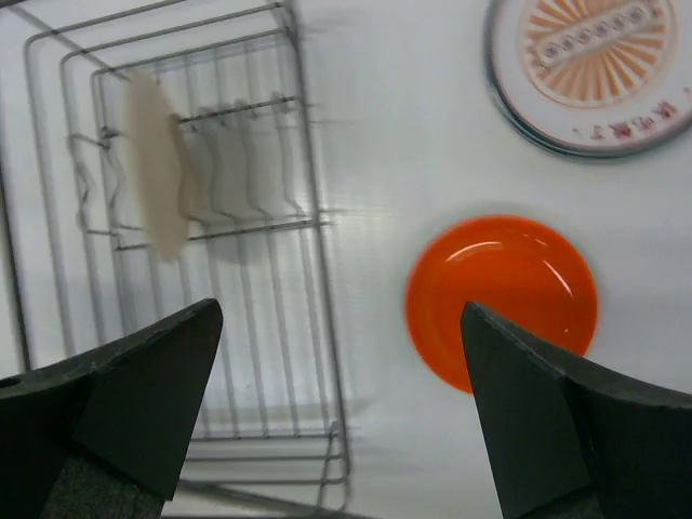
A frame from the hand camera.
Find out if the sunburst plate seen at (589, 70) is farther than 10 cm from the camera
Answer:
Yes.
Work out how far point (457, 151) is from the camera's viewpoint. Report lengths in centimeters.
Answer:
36.1 cm.
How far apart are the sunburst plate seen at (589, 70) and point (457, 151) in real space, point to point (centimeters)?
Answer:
11.5 cm.
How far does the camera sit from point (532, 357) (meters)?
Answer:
0.092 m.
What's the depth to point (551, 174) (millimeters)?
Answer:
348 mm.
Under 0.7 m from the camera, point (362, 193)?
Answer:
Yes.
